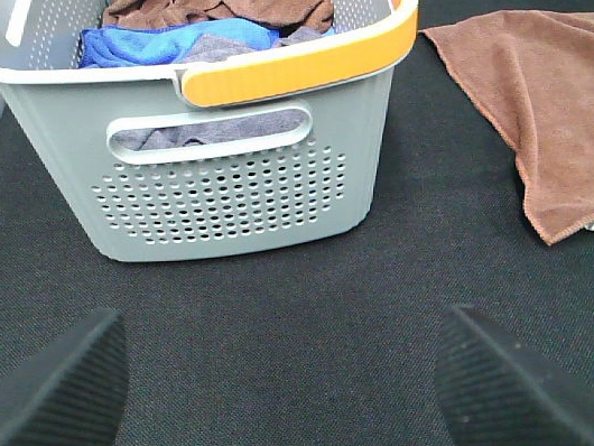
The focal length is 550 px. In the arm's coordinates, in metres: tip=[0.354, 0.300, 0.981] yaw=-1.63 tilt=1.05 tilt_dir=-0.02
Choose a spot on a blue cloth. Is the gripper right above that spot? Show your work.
Blue cloth: pixel (165, 42)
Where the gripper would land: below the picture
Offset right in the picture ≈ -0.111 m
Offset up in the picture ≈ 0.372 m
Picture right, in the arm's axes = (cos(yaw), sin(yaw)) = (cos(-1.63), sin(-1.63)) = (-0.059, -0.998)
Picture up, in the arm's axes = (-sin(yaw), cos(yaw)) = (0.998, -0.059)
Move = offset right * picture right + offset up * picture up = -0.111 * (-0.059, -0.998) + 0.372 * (0.998, -0.059) = (0.378, 0.089) m
New position = tip + move = (0.354, 0.300) + (0.378, 0.089) = (0.732, 0.389) m
Distance to move = sqrt(0.378^2 + 0.089^2) = 0.388 m
Lined up (within 0.02 m)? 0.388 >= 0.02, so no
